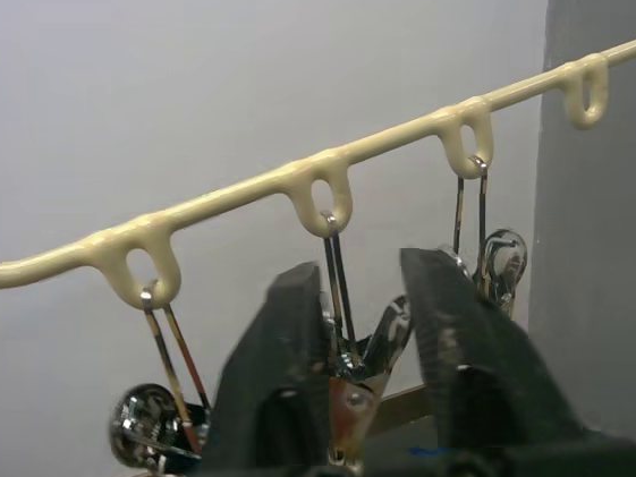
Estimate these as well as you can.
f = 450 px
How far apart, point to point, are the surface at (457, 270) and the surface at (194, 67)? Use mm. Answer in JSON.
Answer: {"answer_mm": 700}
Depth-wise, which is further back, the surface at (194, 67) or the surface at (457, 270)? Answer in JSON.
Answer: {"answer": "surface at (194, 67)"}
Is it the case that the surface at (550, 188) lies farther from the camera than the surface at (314, 441)? Answer in JSON.
Answer: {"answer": true}
From where this photo was taken, how far away is the surface at (390, 31)? Use mm. Answer in JSON.
Answer: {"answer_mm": 746}
Guess how far the surface at (181, 112) is from the lens. Use mm. Answer in JSON.
Answer: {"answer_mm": 707}
I need to know if the surface at (340, 43) is closer than 300 mm to the camera. Answer in JSON.
Answer: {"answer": false}
How much distance lies between the surface at (181, 112) and the surface at (390, 31), point to point? Use mm. Answer in JSON.
Answer: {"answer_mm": 364}
Distance, the surface at (314, 441) to the surface at (340, 43)? Use mm. Answer in JSON.
Answer: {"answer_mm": 757}
